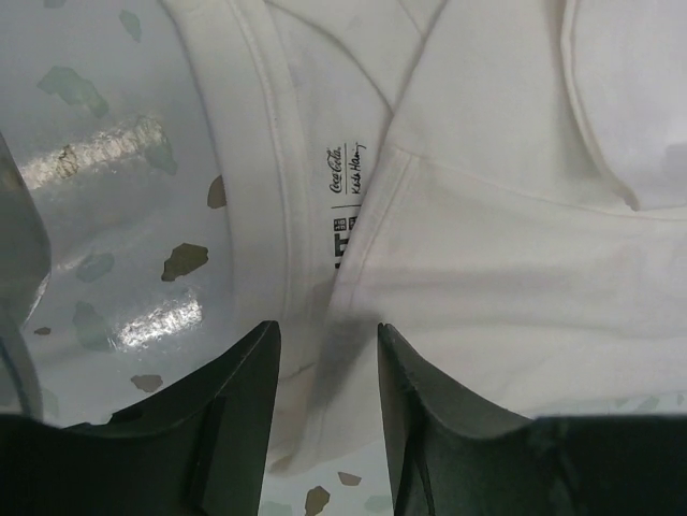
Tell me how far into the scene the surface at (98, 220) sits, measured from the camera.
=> Around 14.0 centimeters.
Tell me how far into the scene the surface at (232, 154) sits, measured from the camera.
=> Around 14.2 centimeters.
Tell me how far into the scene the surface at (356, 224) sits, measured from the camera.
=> Around 16.0 centimeters.
